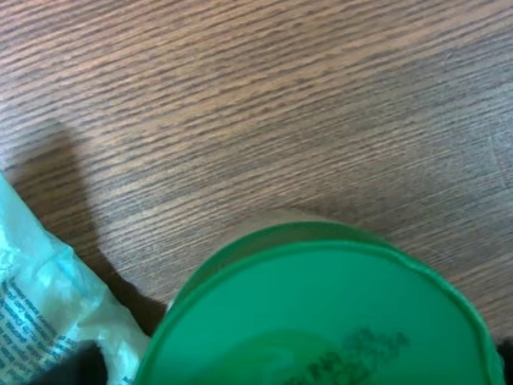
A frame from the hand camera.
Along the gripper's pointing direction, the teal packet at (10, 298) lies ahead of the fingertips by 2.2 cm.
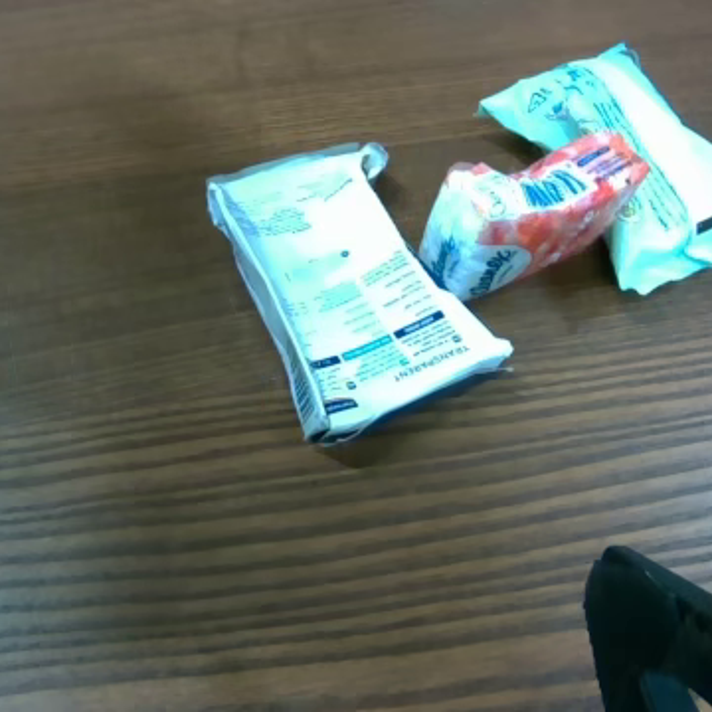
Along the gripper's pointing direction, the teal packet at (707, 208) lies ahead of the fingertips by 17.4 cm.
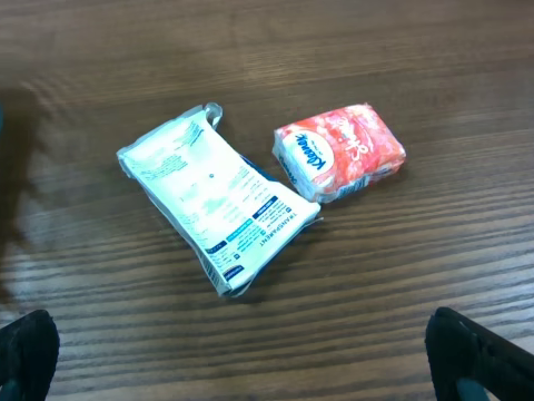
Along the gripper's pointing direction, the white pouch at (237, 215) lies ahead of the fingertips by 11.6 cm.
